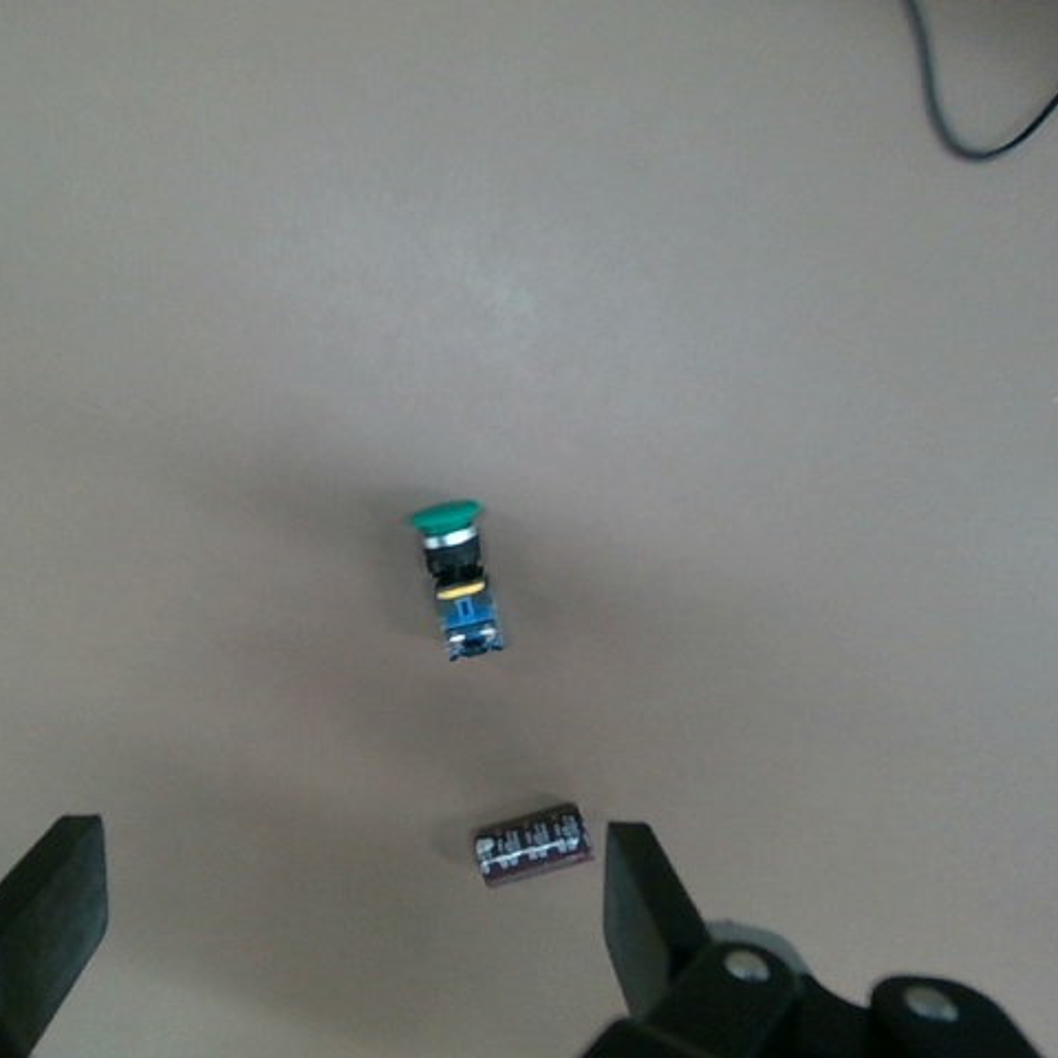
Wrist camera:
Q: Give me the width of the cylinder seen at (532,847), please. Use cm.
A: about 3.0 cm
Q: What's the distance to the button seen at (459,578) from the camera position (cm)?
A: about 44.1 cm
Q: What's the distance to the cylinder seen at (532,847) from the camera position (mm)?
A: about 470 mm
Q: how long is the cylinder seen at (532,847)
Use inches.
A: about 2.4 in
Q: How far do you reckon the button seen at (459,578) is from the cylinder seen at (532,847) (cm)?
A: about 15.8 cm
